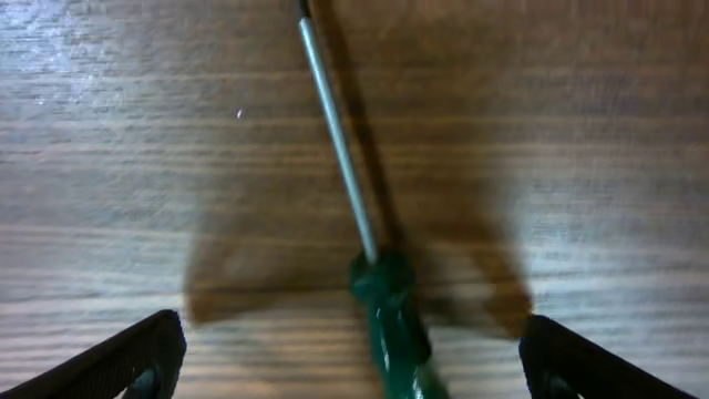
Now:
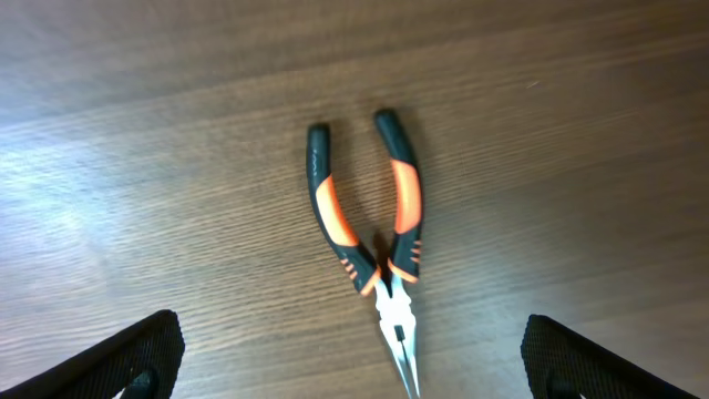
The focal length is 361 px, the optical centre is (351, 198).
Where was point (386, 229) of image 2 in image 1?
out of view
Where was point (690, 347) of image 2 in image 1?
out of view
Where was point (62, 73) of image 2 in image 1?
out of view
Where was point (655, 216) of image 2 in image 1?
out of view
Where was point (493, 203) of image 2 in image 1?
out of view
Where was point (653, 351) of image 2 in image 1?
out of view
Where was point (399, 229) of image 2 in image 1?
out of view
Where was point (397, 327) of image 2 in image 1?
out of view
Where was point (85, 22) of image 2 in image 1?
out of view
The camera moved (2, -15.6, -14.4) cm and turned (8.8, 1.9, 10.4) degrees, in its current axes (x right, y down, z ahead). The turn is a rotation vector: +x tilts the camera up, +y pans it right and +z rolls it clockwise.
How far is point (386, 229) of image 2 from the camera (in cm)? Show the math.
Match in image 1: out of view, so can't triangulate
Depth ≈ 20.2 cm
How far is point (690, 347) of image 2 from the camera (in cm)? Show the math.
Match in image 1: out of view, so can't triangulate
Depth ≈ 22.7 cm
